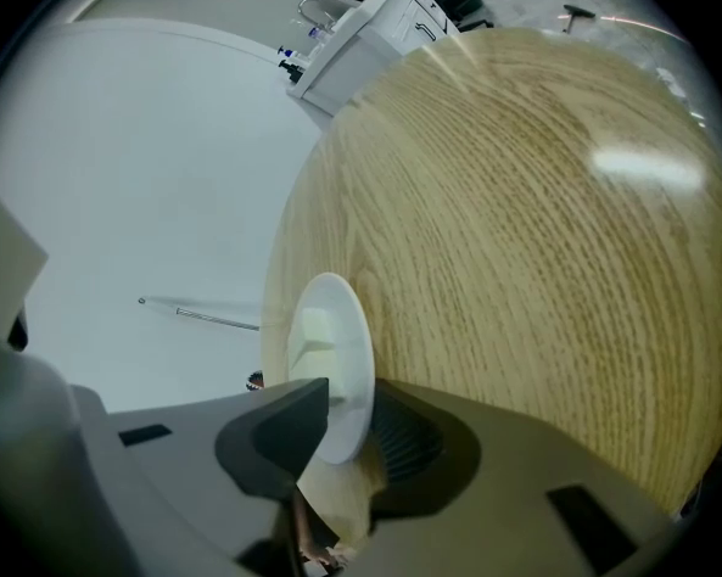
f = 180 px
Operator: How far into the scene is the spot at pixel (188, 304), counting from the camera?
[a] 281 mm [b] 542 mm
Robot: [b]
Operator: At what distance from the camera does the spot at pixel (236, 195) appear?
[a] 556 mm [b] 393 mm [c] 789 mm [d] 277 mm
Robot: [a]
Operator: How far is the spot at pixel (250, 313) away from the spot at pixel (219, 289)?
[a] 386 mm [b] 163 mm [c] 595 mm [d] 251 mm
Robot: [b]
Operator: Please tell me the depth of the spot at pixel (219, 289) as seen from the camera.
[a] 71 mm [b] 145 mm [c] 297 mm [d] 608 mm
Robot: [d]
